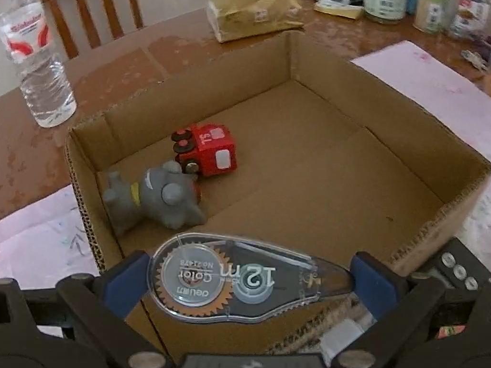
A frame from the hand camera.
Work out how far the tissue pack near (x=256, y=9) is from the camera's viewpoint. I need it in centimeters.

about 46.9 cm

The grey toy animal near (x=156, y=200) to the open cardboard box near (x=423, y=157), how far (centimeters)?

about 21.3 cm

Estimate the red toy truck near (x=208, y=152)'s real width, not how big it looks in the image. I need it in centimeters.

about 5.0 cm

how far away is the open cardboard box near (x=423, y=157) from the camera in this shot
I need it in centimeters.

about 26.8 cm

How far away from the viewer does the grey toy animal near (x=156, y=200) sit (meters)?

about 0.250 m

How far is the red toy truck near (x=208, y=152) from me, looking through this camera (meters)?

about 0.286 m

